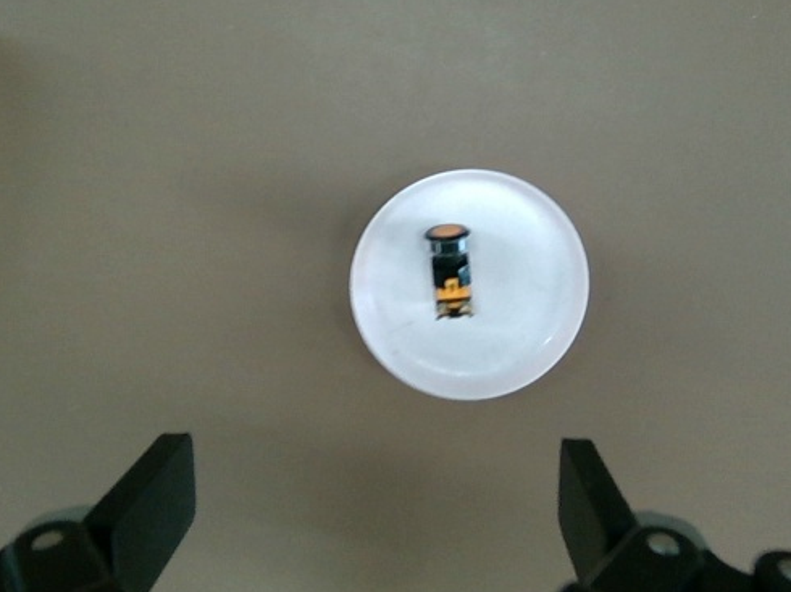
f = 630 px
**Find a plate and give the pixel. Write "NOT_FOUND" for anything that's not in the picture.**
<388, 323>

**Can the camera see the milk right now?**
No.

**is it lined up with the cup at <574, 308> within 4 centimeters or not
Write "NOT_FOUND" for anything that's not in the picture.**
NOT_FOUND

